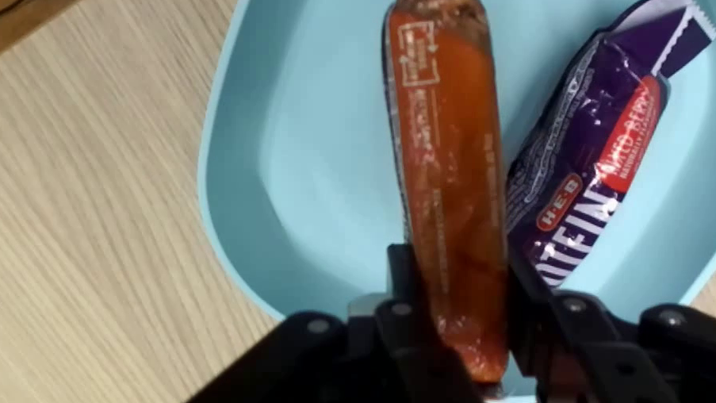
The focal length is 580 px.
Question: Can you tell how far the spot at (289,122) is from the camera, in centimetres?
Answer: about 23.5 centimetres

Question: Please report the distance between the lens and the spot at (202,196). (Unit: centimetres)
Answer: about 21.8 centimetres

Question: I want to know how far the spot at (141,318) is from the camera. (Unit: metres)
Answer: about 0.276 metres

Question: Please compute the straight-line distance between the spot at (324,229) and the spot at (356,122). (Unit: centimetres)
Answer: about 4.8 centimetres

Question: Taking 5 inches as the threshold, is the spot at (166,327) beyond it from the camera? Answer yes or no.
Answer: yes

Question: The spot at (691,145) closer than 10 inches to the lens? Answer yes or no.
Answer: yes

